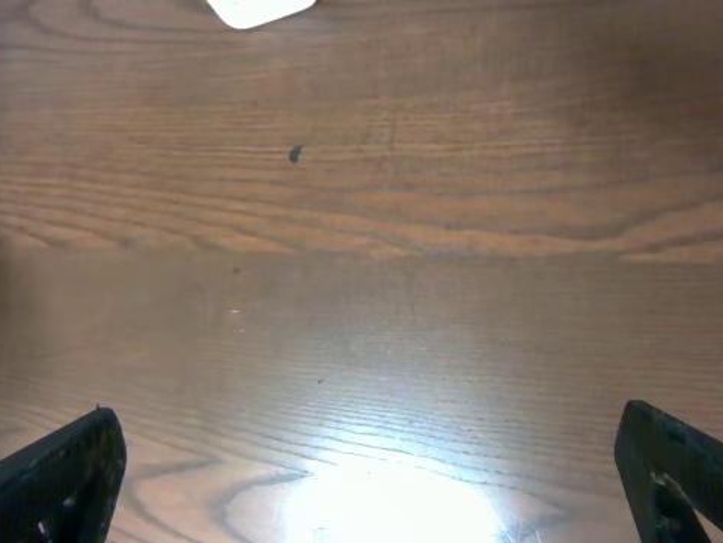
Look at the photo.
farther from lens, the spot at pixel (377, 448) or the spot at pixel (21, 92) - The spot at pixel (21, 92)
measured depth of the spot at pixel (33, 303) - 486 millimeters
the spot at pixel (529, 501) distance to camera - 348 millimeters
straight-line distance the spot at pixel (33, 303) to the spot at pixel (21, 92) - 224 millimeters
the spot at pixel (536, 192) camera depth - 361 millimeters
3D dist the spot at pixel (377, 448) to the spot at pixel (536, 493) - 120 millimeters
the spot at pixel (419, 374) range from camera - 376 millimeters
